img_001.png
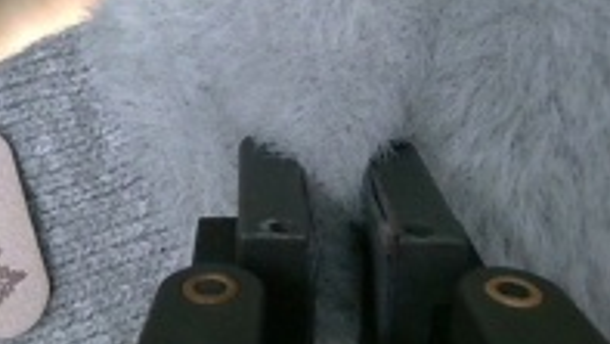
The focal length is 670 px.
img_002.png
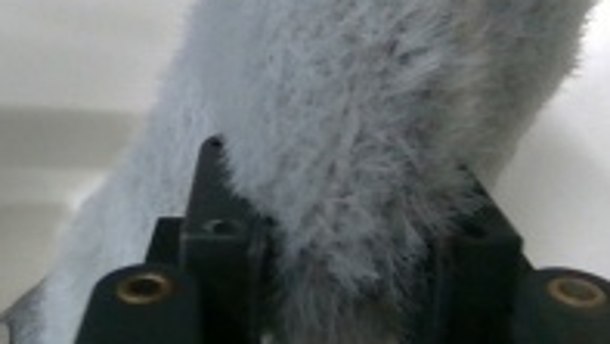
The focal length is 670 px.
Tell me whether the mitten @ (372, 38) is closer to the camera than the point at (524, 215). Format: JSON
{"value": true}
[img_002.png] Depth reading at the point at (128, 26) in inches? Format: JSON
{"value_in": 8.8}
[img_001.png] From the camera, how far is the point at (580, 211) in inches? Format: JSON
{"value_in": 3.9}
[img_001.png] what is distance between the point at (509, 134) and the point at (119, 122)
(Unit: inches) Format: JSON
{"value_in": 2.3}
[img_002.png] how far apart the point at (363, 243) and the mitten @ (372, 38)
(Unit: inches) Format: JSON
{"value_in": 1.0}
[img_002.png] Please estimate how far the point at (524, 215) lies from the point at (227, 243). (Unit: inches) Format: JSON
{"value_in": 5.4}
